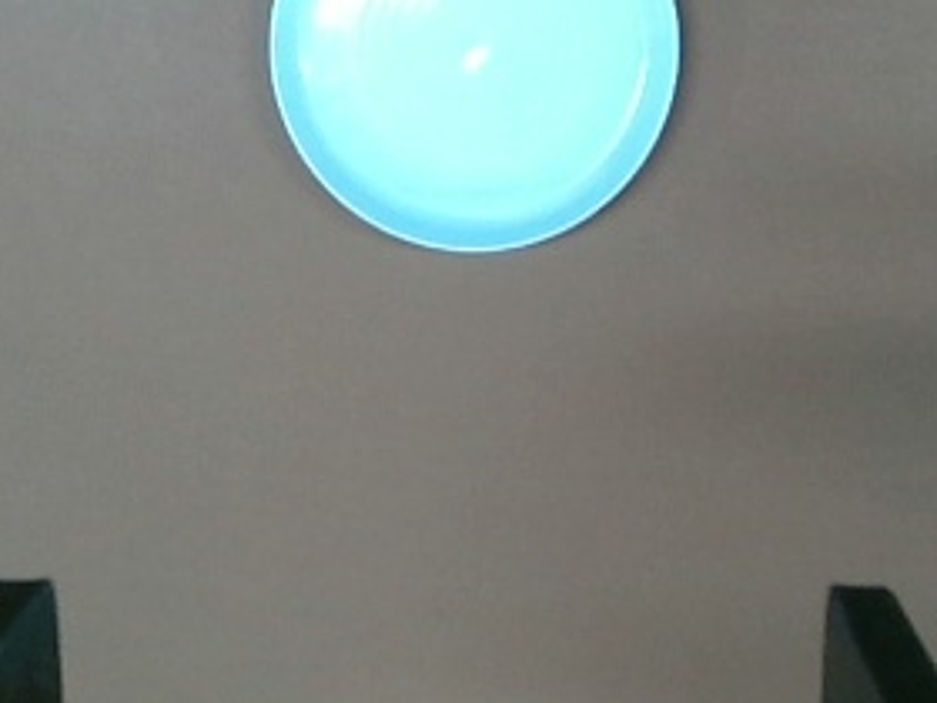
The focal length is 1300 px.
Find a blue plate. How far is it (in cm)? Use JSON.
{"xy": [480, 38], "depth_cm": 60.1}
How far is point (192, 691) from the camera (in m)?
0.634
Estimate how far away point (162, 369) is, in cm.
62.2
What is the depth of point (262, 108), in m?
0.611
